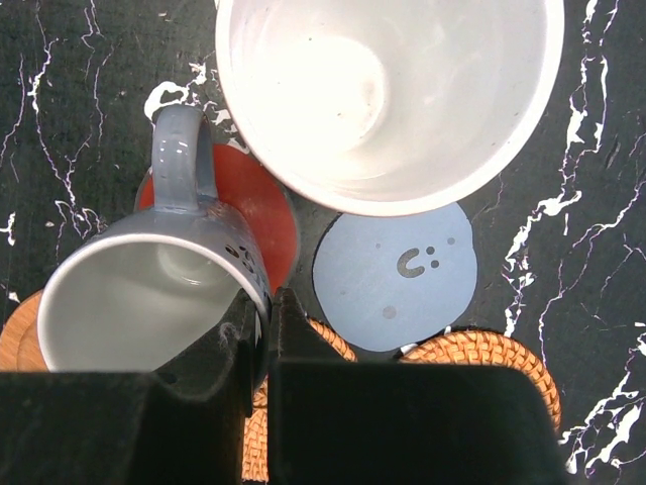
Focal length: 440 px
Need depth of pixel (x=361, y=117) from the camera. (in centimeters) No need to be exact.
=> 20 centimeters
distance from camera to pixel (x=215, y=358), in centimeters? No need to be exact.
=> 8 centimeters
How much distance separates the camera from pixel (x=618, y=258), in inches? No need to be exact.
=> 9 inches
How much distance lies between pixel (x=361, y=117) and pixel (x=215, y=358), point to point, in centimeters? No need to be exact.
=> 14 centimeters
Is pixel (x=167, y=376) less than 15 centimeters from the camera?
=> yes
